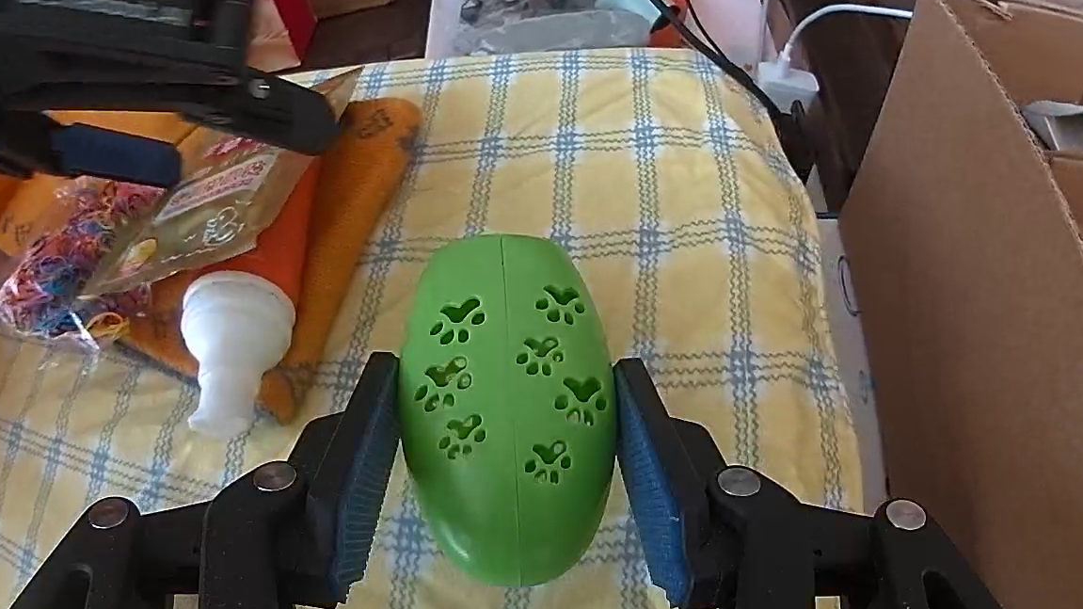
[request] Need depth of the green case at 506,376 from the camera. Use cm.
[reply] ~10.5 cm.
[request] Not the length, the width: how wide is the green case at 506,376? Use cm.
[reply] ~4.2 cm.
